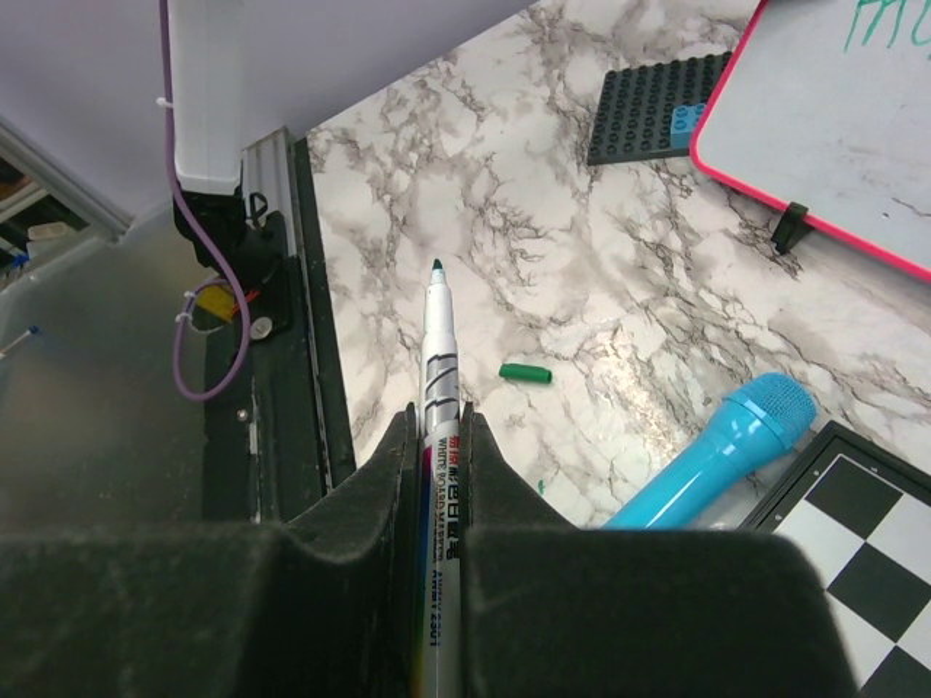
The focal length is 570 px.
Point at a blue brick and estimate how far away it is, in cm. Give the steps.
Location: (687, 117)
Edges: (673, 147), (690, 107)
Apparent span = sqrt((690 - 673)**2 + (147 - 107)**2) = 43 px
True span ~ 3.8 cm
Distance = focal length * true span / apparent span = 570 * 3.8 / 43 = 50.4 cm
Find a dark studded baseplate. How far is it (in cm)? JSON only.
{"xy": [642, 95], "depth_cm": 57.2}
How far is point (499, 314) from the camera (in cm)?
51.0
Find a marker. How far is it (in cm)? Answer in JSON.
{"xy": [441, 403], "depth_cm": 13.5}
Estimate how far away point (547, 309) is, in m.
0.494
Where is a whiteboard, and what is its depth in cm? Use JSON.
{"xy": [816, 122], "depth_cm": 40.1}
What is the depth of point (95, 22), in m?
0.680
